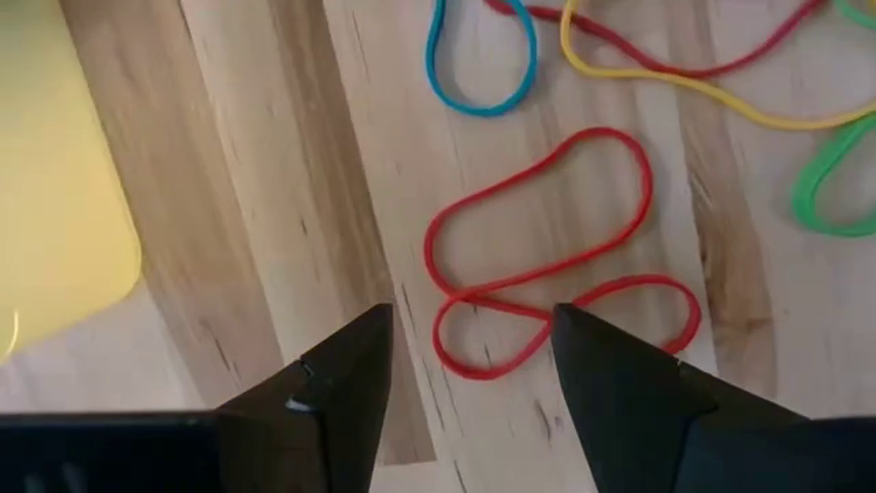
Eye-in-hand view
- how far is the yellow bin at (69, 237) off the gripper line vertically in the hand cam
(Unit: cm) Use signs: + is up.
= +1.5
- How far should you strafe to line up with the yellow bin? (Unit: cm) Use signs: + is right.
= -12.0
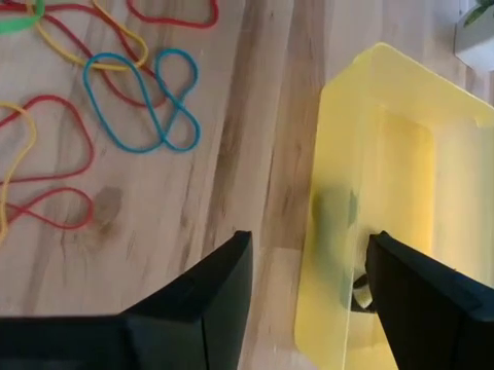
- How far should you strafe to line up with the yellow bin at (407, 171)? (Unit: cm) Use signs: + is right.
= +12.2
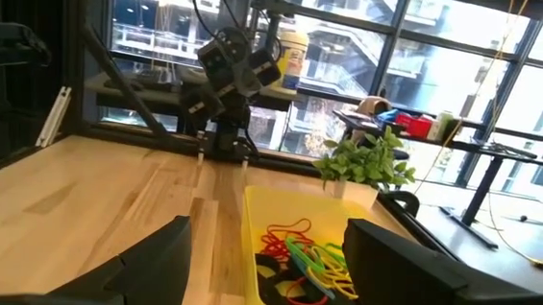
- How far should you strafe to line up with the yellow bin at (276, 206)? (Unit: cm) Count right as positive.
= +4.2
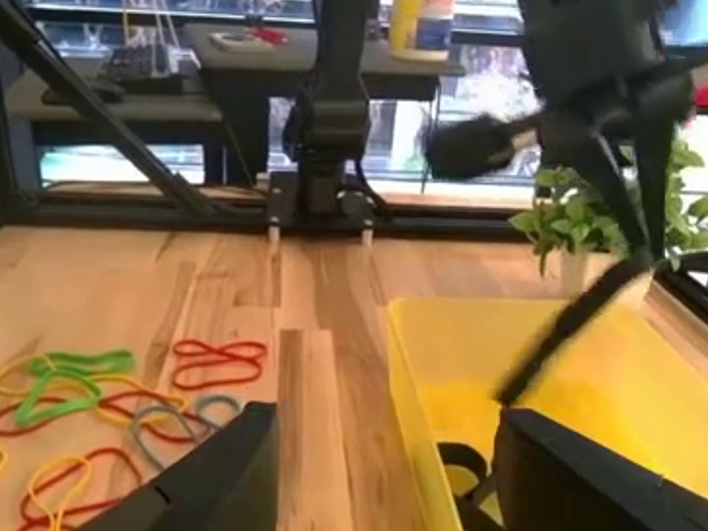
- How far should you strafe to line up with the yellow bin at (623, 391)? (Unit: cm) Use signs: + is right.
= +20.5
